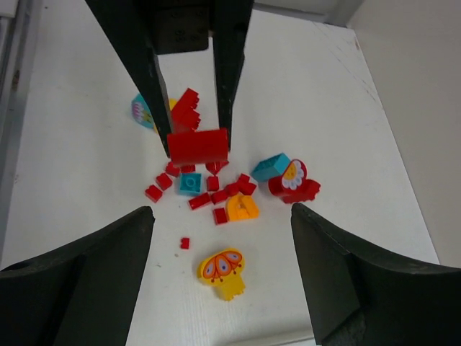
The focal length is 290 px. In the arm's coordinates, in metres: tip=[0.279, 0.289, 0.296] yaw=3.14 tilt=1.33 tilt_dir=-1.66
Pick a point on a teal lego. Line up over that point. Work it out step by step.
Teal lego: at (272, 167)
Where the gripper would land: (162, 272)
Error right in the picture ≈ 0.139 m
Error up in the picture ≈ 0.144 m
Picture right, in the arm's axes = (cos(yaw), sin(yaw)) = (cos(3.14), sin(3.14)) = (-1.000, 0.002)
Picture up, in the arm's axes = (-sin(yaw), cos(yaw)) = (-0.002, -1.000)
Move = error right · picture right + error up · picture up = 0.139 · (-1.000, 0.002) + 0.144 · (-0.002, -1.000) = (-0.139, -0.144) m
New position = tip + move = (0.279, 0.289) + (-0.139, -0.144) = (0.140, 0.145) m
Distance to move = √((-0.139)² + (-0.144)²) = 0.200 m
Lined up before the move (within 0.02 m)? 0.200 ≥ 0.02, so no
